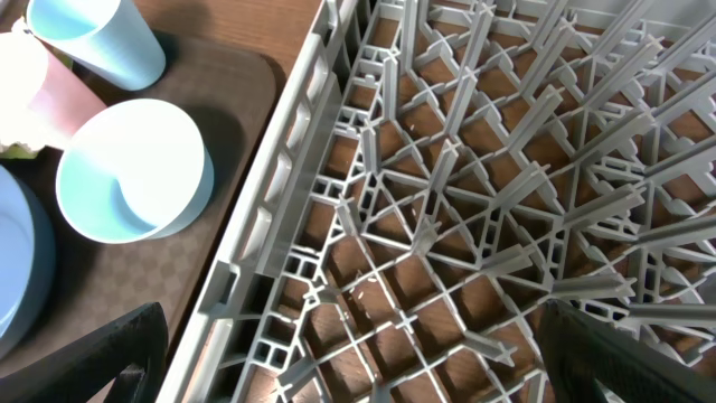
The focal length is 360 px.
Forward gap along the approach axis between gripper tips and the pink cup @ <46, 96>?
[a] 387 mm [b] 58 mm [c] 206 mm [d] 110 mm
[c] 206 mm
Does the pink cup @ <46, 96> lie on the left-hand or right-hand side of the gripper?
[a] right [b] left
[b] left
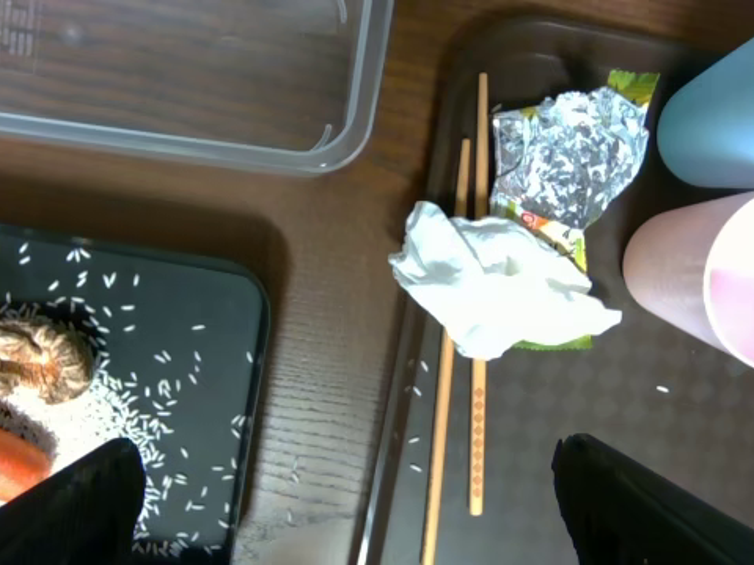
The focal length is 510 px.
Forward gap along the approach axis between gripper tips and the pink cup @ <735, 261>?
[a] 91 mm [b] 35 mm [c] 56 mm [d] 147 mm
[d] 147 mm
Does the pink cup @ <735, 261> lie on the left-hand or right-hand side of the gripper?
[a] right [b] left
[a] right
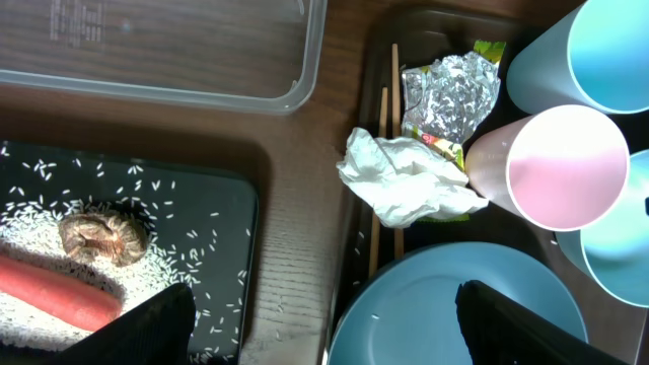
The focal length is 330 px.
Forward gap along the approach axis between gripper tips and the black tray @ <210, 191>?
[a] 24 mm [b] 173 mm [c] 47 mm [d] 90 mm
[b] 173 mm
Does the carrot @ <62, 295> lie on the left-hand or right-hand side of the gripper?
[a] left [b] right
[a] left
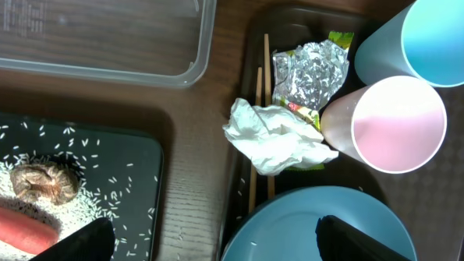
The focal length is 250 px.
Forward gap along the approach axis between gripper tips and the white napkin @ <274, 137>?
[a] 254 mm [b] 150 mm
[b] 150 mm
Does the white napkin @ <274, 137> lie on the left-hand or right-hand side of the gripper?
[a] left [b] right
[b] right
